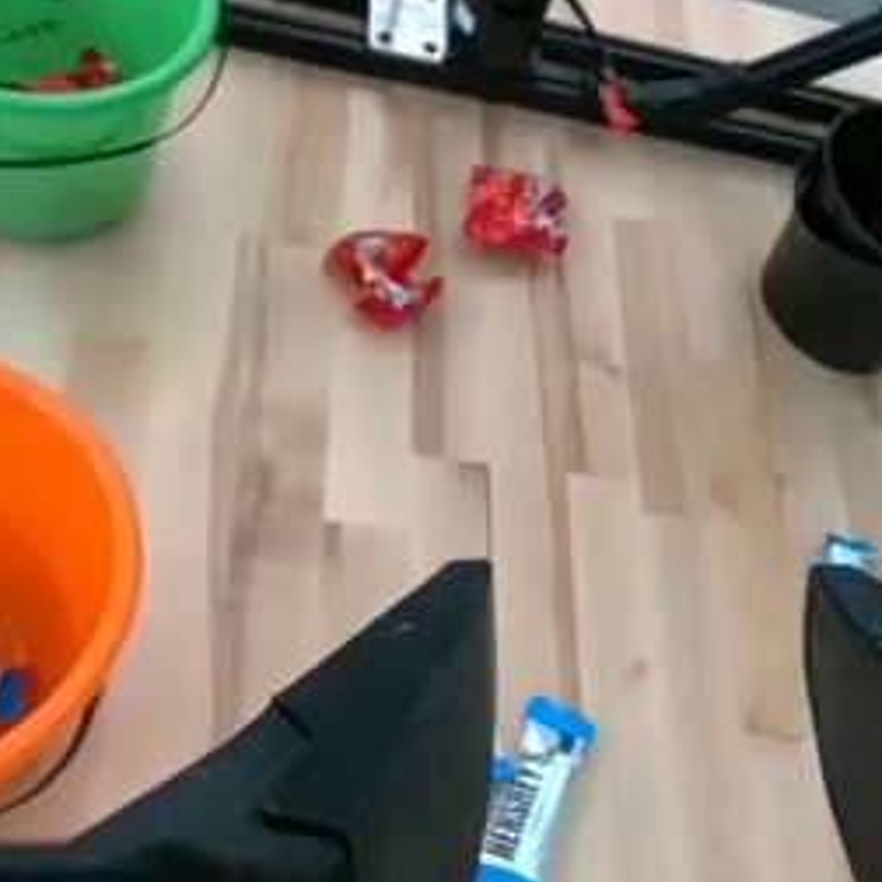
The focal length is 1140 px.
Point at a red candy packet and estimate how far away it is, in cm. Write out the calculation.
Position in the image: (516, 204)
Opposite edges: (470, 203), (563, 217)
Apparent size = √((563 - 470)² + (217 - 203)²) = 94 px
Actual size ≈ 5.9 cm
Distance from the camera = focal length · actual size / apparent size = 1140 · 5.9 / 94 = 71.6 cm
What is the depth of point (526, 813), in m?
0.511
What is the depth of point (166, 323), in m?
0.596
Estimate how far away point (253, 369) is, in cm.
59.8
